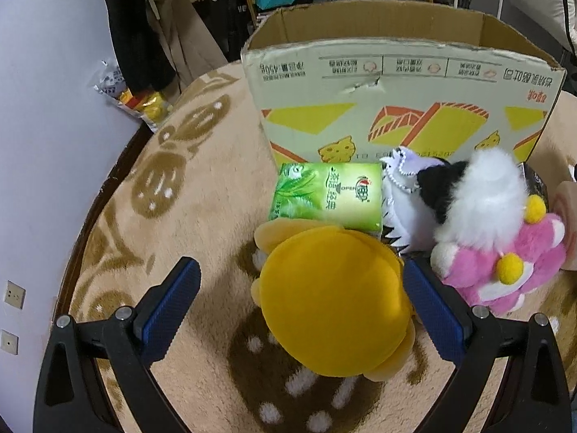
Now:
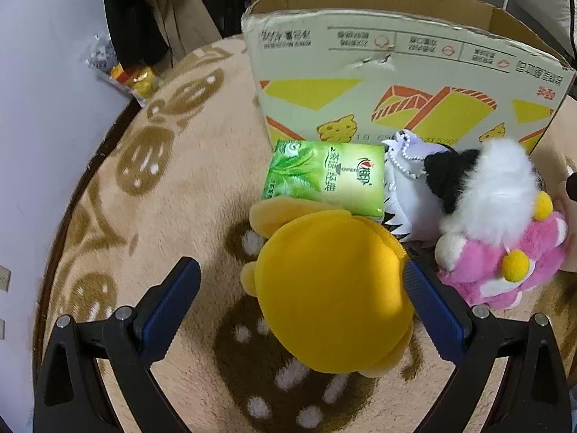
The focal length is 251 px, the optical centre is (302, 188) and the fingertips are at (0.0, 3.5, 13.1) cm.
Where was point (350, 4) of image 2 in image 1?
[339, 33]
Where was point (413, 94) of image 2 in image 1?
[405, 112]
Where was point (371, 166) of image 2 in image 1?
[369, 183]
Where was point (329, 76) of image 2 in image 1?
[325, 102]
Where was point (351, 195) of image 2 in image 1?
[351, 212]
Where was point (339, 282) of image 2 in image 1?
[337, 291]
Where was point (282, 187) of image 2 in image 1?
[287, 207]
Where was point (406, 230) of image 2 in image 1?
[406, 242]
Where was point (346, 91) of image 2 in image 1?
[342, 114]
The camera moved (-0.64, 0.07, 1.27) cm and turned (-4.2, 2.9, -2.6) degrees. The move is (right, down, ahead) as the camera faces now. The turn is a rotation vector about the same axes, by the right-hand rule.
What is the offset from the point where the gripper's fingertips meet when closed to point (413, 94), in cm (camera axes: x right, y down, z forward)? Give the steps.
Match in image 1: (405, 112)
Lens distortion: too large to triangulate
Depth ≈ 14.0 cm
Right of the camera ≈ 7.1 cm
Down from the camera ≈ -6.0 cm
From the fingertips = (right, down, depth) - fingertips = (7.1, -6.0, 14.0) - (0.0, 3.5, 13.1) = (7.1, -9.5, 0.9) cm
Is that point where the fingertips would close? no
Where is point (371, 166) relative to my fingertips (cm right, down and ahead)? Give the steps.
Match in image 1: (369, 183)
Lens distortion: small
Corrected for the turn = (369, 183) rotated by (4.2, -2.9, 2.6) degrees = (356, 167)
Shift in x = 356 - 371 = -15 px
Pixels from centre = 356 - 302 = 54 px
Depth = (focal length · move right - pixels from centre · move ahead) / shift = (251 · (-0.64) - 54 · 1.27) / (-15) = (-160.64 - 68.58) / (-15) = -229.22 / (-15) = 15.3 cm
Right of the camera ≈ 4.4 cm
Down from the camera ≈ -1.4 cm
From the fingertips = (right, down, depth) - fingertips = (4.4, -1.4, 15.3) - (0.0, 3.5, 13.1) = (4.4, -4.9, 2.2) cm
Is that point where the fingertips would close? no
